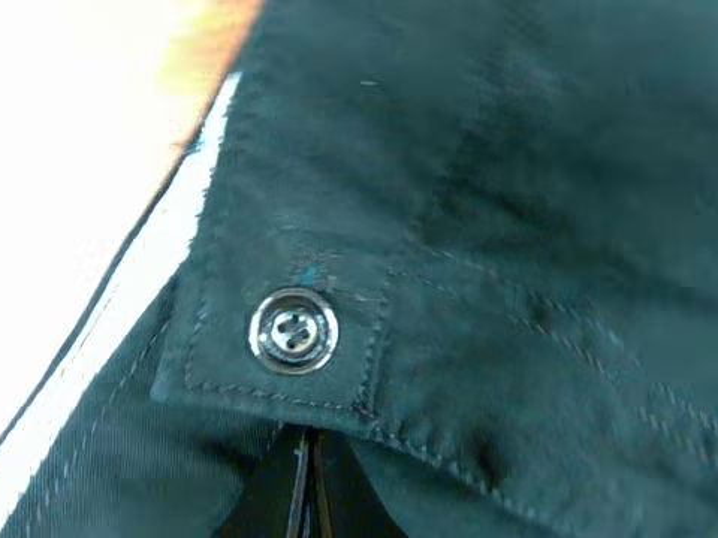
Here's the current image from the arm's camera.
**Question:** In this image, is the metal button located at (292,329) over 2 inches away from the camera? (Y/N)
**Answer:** Y.

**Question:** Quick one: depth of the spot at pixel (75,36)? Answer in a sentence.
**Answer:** Its depth is about 3.3 inches.

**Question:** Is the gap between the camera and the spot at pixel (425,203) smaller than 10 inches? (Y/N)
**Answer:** Y.

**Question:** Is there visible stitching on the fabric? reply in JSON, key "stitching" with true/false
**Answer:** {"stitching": true}

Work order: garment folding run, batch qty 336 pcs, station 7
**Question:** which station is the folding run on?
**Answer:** Station 7

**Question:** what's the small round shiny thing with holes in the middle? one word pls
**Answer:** Button

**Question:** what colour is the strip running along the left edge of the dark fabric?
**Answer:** The strip is white.

